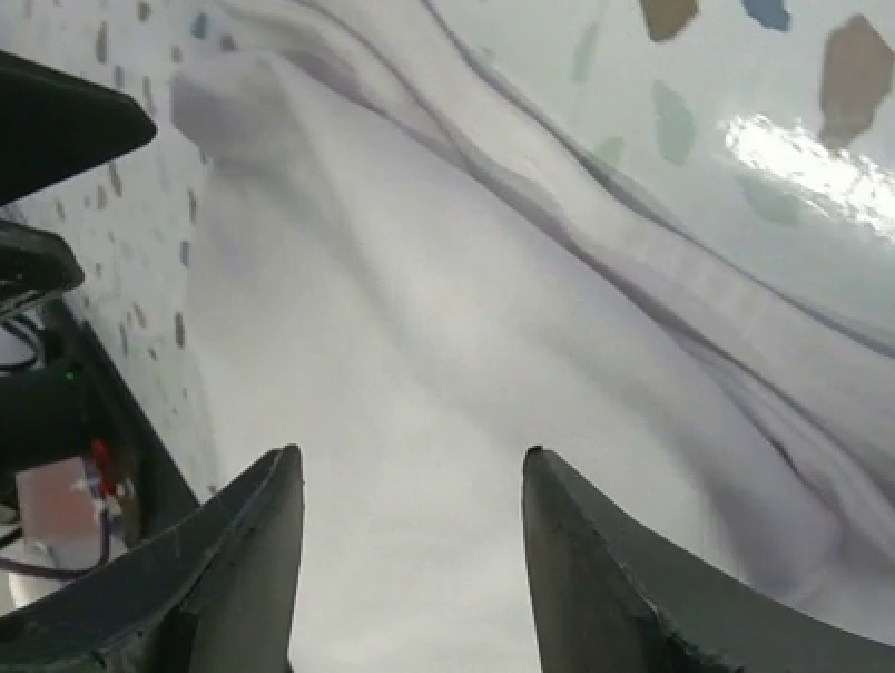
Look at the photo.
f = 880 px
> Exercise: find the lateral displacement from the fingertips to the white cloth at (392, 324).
0.5cm left.
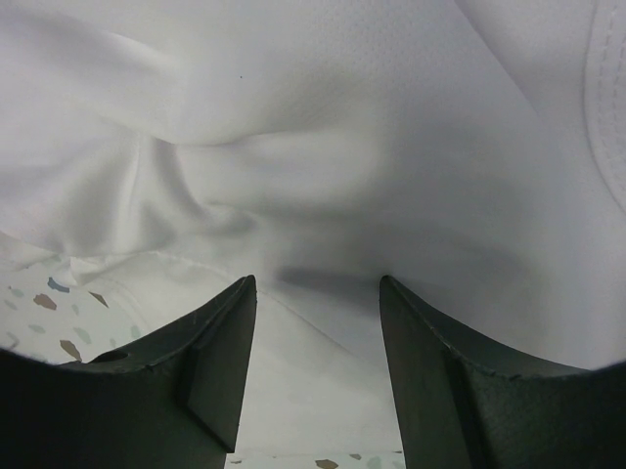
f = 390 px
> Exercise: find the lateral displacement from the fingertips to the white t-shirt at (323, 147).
0.2cm right.
